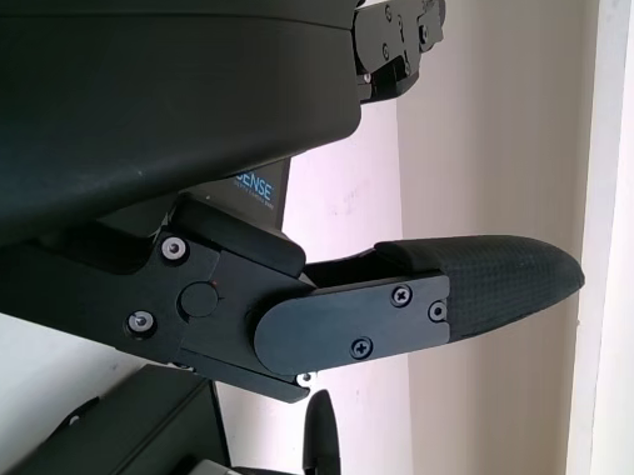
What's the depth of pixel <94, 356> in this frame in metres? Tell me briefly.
Along the camera's viewing axis, pixel <94, 356> is 0.154 metres out.

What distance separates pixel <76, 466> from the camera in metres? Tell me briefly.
The estimated depth of pixel <76, 466> from the camera is 0.130 metres.

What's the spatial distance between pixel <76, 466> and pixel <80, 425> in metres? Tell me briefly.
Between pixel <76, 466> and pixel <80, 425>, the distance is 0.015 metres.

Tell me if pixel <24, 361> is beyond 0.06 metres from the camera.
Yep

